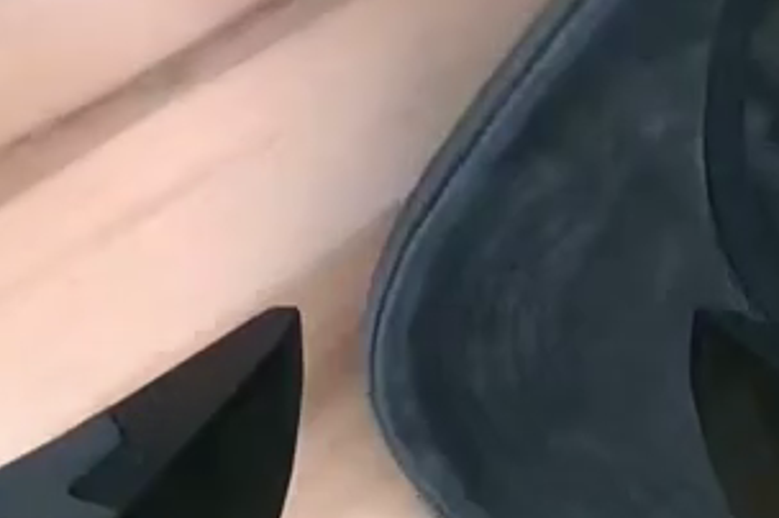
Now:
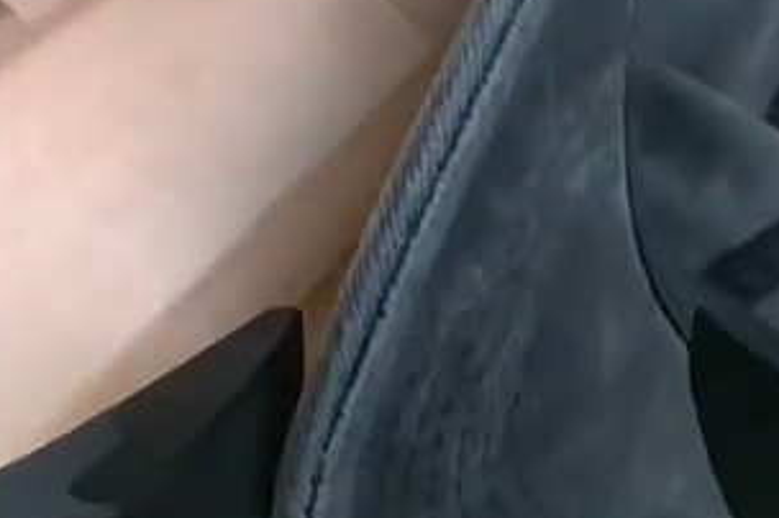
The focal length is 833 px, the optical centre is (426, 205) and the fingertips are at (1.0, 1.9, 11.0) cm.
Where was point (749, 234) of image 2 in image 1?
out of view
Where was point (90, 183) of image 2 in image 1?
[357, 109]
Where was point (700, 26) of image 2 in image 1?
out of view
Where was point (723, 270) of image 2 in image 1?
out of view
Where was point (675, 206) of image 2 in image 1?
out of view
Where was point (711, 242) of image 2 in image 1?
out of view
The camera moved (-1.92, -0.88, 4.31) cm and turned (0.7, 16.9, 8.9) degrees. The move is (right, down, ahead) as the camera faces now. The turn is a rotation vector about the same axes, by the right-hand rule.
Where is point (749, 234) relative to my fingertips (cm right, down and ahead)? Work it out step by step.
In image 1: out of view, so can't triangulate
Depth ≈ 15.7 cm
Right of the camera = (x - centre x) × depth / focal length = (749 - 426) × 15.7 / 833 = 6.1 cm
Down from the camera = (y - centre y) × depth / focal length = (234 - 205) × 15.7 / 833 = 0.5 cm
From the fingertips = (right, down, depth) - fingertips = (6.1, 0.5, 15.7) - (1.0, 1.9, 11.0) = (5.1, -1.4, 4.7) cm
Between the fingers? no
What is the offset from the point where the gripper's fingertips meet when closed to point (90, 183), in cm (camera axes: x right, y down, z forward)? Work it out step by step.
In image 1: (357, 109)
Lens distortion: small
With the camera's turn undone = (357, 109) rotated by (-0.7, -16.9, -8.9) degrees = (82, 145)
Disparity in y = 145 - 183 = -38 px
Pixels from centre = 145 - 205 = -60 px
Depth = (focal length × move down - pixels from centre × move ahead) / disparity = (833 × (-0.88) - (-60) × 4.31) / (-38) = (-733.04 - (-258.6)) / (-38) = -474.44 / (-38) = 12.5 cm
Right of the camera = (x - centre x) × depth / focal length = (90 - 426) × 12.5 / 833 = -5.0 cm
Down from the camera = (y - centre y) × depth / focal length = (183 - 205) × 12.5 / 833 = -0.3 cm
From the fingertips = (right, down, depth) - fingertips = (-5.0, -0.3, 12.5) - (1.0, 1.9, 11.0) = (-6.0, -2.2, 1.5) cm
Between the fingers? no
